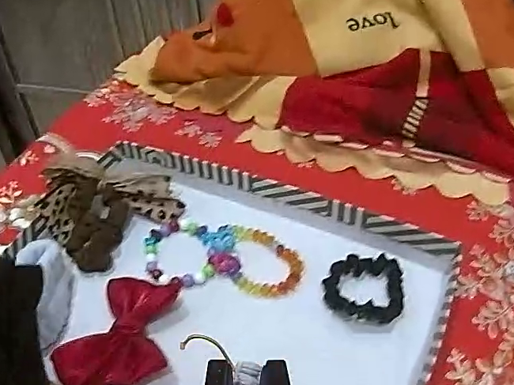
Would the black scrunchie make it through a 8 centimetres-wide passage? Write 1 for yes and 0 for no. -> 1
